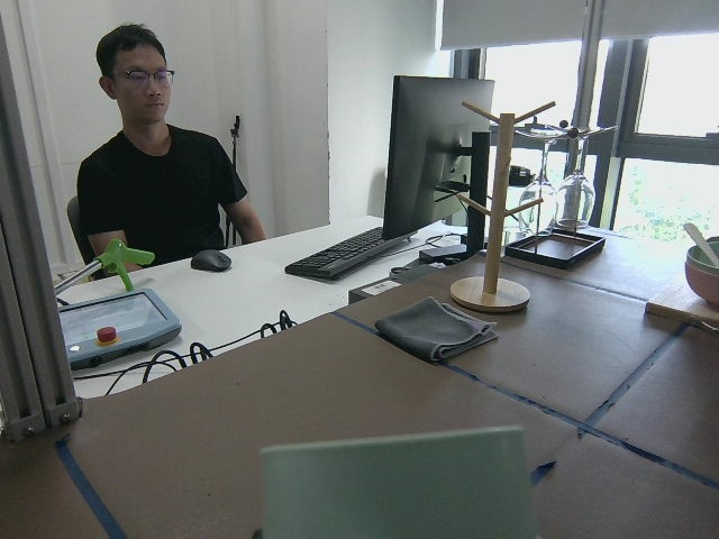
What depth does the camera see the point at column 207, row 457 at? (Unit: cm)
About 49.4 cm.
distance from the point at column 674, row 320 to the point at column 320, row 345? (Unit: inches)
Around 20.8 in.
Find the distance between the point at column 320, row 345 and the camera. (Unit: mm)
Estimated at 705 mm.
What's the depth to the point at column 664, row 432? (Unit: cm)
Close to 52.8 cm.
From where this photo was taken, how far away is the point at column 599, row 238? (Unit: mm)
The camera is 1131 mm from the point at column 599, row 238.
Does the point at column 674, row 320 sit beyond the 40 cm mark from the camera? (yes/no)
yes
